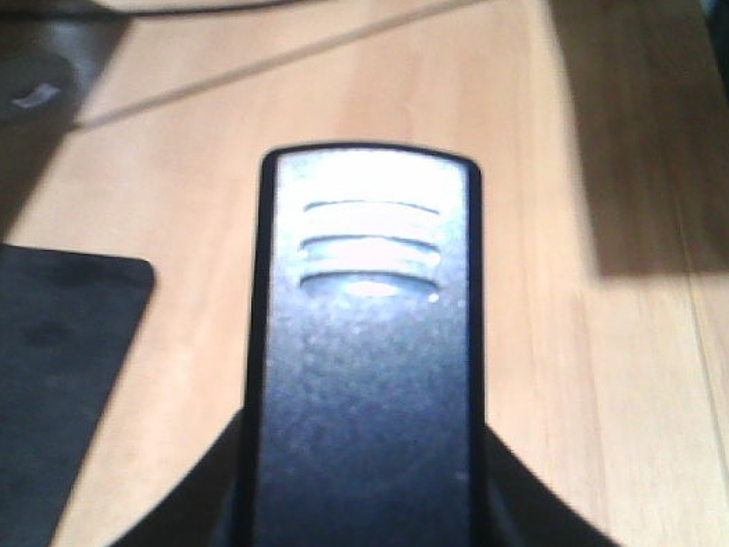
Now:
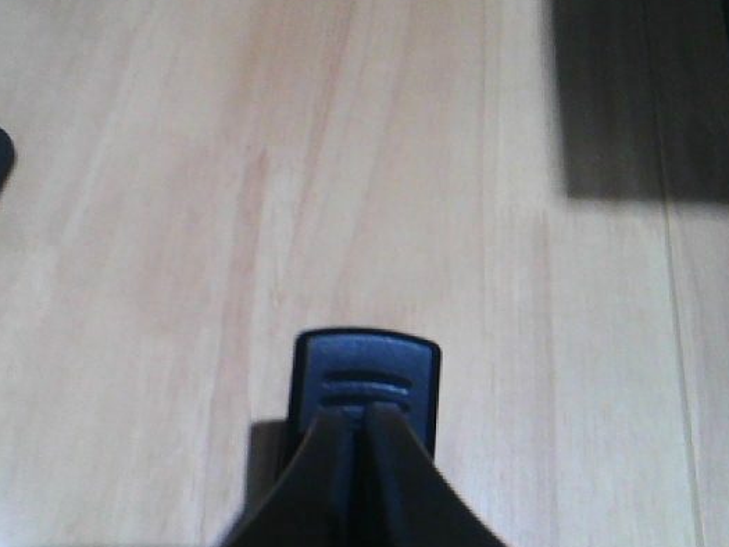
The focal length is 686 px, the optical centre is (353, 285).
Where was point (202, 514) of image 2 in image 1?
out of view
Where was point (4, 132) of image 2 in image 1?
[148, 263]
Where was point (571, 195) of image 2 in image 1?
[603, 276]
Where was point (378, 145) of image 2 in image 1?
hidden
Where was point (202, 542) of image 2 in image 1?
out of view
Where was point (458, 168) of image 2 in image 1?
[505, 261]
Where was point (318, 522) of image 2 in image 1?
on the gripper
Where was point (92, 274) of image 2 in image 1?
[218, 366]
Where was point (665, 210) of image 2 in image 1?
[689, 283]
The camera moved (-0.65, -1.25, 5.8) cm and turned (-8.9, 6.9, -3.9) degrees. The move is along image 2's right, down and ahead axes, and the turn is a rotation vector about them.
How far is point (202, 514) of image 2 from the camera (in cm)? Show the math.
In image 1: out of view, so can't triangulate
Depth ≈ 21.0 cm
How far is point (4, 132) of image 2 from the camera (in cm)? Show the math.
In image 1: (148, 263)
Lens distortion: small
Without the rotation = (148, 263) rotated by (8.9, -6.9, 3.9) degrees = (55, 133)
Shift in x = 55 - 4 = 51 px
Pixels from centre = 55 - 353 = -298 px
Depth = (focal length * move right - pixels from centre * move ahead) / shift = (686 * (-0.65) - (-298) * 5.8) / 51 = (-445.9 - (-1728.4)) / 51 = 1282.5 / 51 = 25.1 cm
